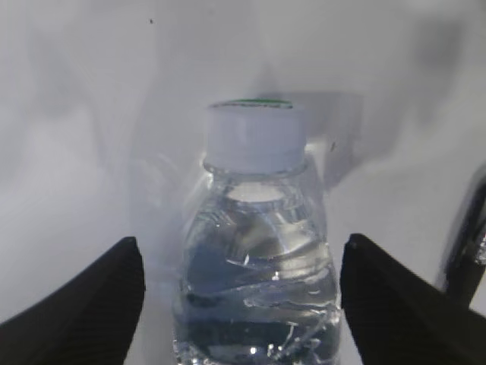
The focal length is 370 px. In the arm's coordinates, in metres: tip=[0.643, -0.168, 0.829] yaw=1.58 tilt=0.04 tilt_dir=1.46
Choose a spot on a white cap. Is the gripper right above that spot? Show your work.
White cap: at (255, 134)
Spot straight below the gripper: (235, 195)
Error right in the image ≈ 0.008 m
Error up in the image ≈ 0.024 m
Image right, in the arm's axes = (cos(yaw), sin(yaw)) = (cos(1.58), sin(1.58)) = (-0.009, 1.000)
Image up, in the arm's axes = (-sin(yaw), cos(yaw)) = (-1.000, -0.009)
Move = error right × image right + error up × image up = 0.008 × (-0.009, 1.000) + 0.024 × (-1.000, -0.009) = (-0.024, 0.008) m
New position = tip + move = (0.643, -0.168) + (-0.024, 0.008) = (0.619, -0.160) m
Length of the move = √((-0.024)² + 0.008²) = 0.025 m
Lined up (within 0.02 m)? 0.025 ≥ 0.02, so no
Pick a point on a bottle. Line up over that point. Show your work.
Bottle: at (257, 298)
Spot straight below the gripper: (235, 195)
Error right in the image ≈ 0.009 m
Error up in the image ≈ -0.041 m
Image right, in the arm's axes = (cos(yaw), sin(yaw)) = (cos(1.58), sin(1.58)) = (-0.009, 1.000)
Image up, in the arm's axes = (-sin(yaw), cos(yaw)) = (-1.000, -0.009)
Move = error right × image right + error up × image up = 0.009 × (-0.009, 1.000) + (-0.041) × (-1.000, -0.009) = (0.041, 0.009) m
New position = tip + move = (0.643, -0.168) + (0.041, 0.009) = (0.684, -0.159) m
Length of the move = √(0.041² + 0.009²) = 0.042 m
Lined up to begin with (within 0.02 m)? 0.042 ≥ 0.02, so no
